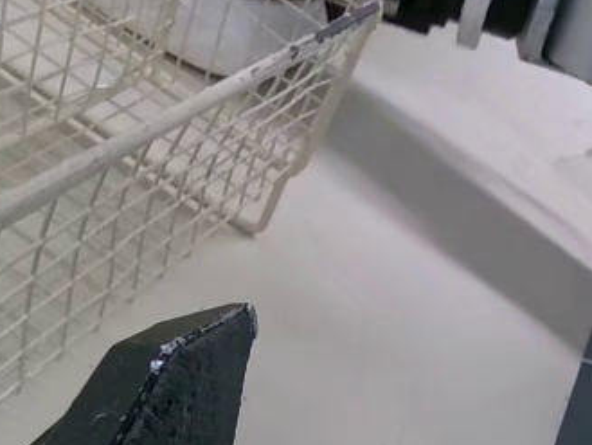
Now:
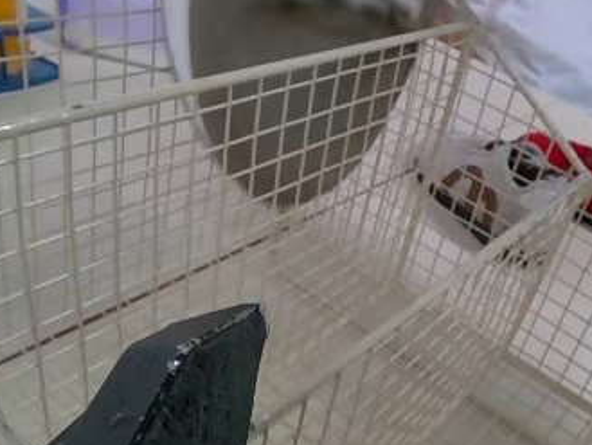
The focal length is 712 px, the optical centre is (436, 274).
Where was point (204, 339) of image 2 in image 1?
on the gripper
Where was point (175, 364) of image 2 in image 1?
on the gripper
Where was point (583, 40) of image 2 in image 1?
out of view
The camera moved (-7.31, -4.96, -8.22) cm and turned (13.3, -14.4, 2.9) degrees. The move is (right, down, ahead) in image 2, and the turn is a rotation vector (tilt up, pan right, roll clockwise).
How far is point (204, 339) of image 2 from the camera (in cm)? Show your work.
Same point in image 1: it moves with the camera, so can't triangulate
Estimated depth ≈ 7.8 cm
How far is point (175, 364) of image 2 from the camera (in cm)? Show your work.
Same point in image 1: it moves with the camera, so can't triangulate
Estimated depth ≈ 7.1 cm
